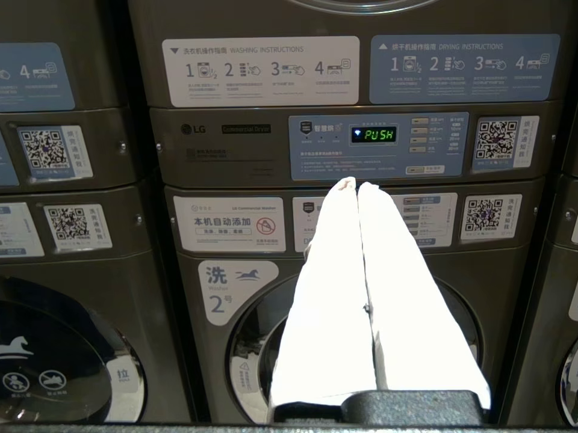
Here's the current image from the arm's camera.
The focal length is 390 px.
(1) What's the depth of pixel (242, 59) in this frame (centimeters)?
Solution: 58 cm
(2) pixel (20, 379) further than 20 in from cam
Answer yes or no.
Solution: yes
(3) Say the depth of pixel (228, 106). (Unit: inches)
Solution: 24 in
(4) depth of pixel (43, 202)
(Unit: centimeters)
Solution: 70 cm
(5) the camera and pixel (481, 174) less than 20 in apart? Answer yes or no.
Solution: no
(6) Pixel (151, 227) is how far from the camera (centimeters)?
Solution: 75 cm
